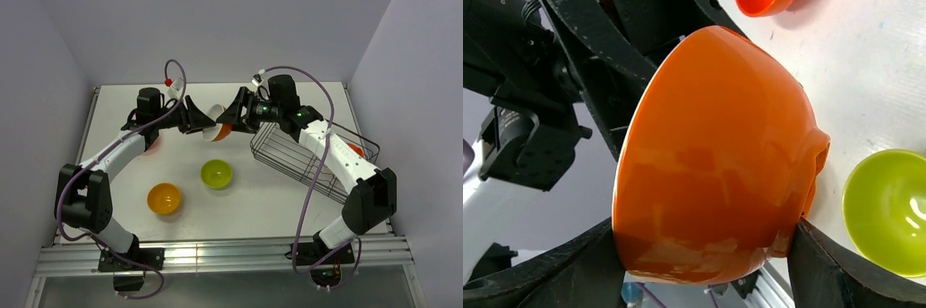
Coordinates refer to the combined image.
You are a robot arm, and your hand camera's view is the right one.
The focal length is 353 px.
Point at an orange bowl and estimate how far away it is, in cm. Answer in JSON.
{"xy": [714, 152], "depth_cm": 11.1}
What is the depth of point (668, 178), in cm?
10.9
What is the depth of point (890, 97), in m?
0.36
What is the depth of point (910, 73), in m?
0.34
